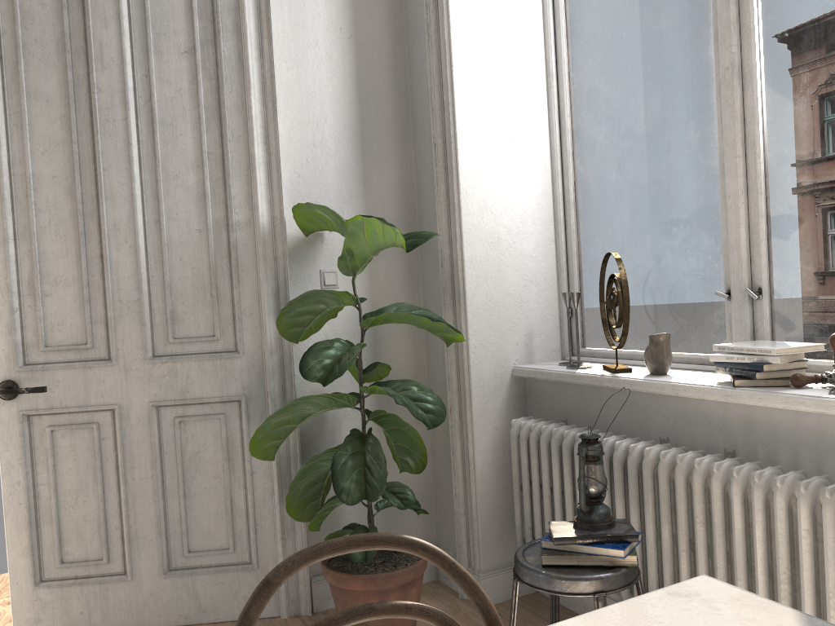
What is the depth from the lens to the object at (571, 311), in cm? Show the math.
Edges: (572, 292), (572, 368)
True size across the view ≈ 30.3 cm
Size in pixels = 368 - 292 = 76 px
Focal length ≈ 720 px
Depth = focal length × true size / size in pixels = 720 × 30.3 / 76 = 287.1 cm
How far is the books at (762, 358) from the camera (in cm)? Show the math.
Edges: (709, 359), (804, 358)
True size across the view ≈ 27.4 cm
Size in pixels = √((804 - 709)² + (359 - 358)²) = 95 px
Depth = focal length × true size / size in pixels = 720 × 27.4 / 95 = 207.7 cm
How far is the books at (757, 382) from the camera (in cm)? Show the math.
Edges: (732, 381), (790, 381)
True size across the view ≈ 16.8 cm
Size in pixels = 790 - 732 = 58 px
Depth = focal length × true size / size in pixels = 720 × 16.8 / 58 = 208.6 cm
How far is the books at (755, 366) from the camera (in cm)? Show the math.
Edges: (716, 366), (807, 363)
True size across the view ≈ 26.3 cm
Size in pixels = √((807 - 716)² + (366 - 363)²) = 91 px
Depth = focal length × true size / size in pixels = 720 × 26.3 / 91 = 208.1 cm
